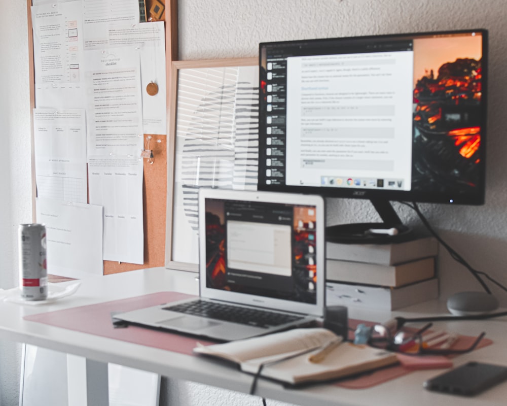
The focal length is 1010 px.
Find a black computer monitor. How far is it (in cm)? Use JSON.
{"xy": [375, 119], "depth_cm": 184.1}
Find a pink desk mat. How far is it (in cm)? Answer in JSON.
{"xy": [183, 345], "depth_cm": 154.9}
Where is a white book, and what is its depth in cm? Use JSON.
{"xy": [300, 355], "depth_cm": 145.9}
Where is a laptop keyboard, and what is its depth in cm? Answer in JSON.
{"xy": [233, 313], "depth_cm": 168.7}
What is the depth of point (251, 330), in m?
1.59
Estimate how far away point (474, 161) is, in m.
1.75
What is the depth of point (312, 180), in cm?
193.1
